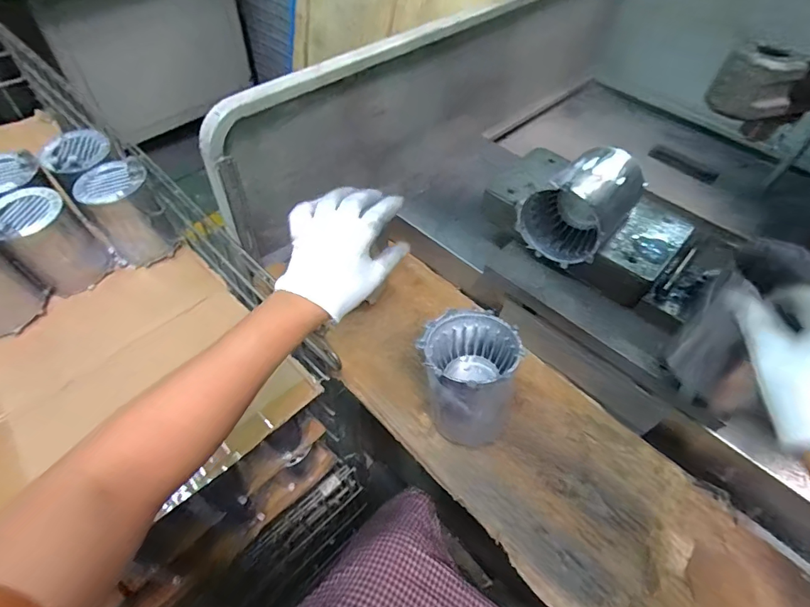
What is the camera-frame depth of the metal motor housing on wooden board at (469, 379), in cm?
47.4
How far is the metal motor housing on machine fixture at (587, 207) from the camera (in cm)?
50.7
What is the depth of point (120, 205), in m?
0.582
